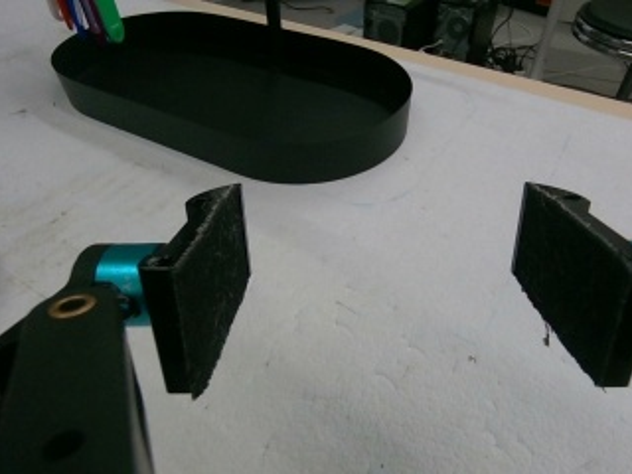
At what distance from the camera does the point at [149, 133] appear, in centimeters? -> About 30.2 centimeters
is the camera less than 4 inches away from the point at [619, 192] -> No
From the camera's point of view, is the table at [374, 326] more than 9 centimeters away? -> Yes
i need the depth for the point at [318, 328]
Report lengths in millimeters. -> About 192 millimeters
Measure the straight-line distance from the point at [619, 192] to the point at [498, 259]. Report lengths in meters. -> About 0.106 meters
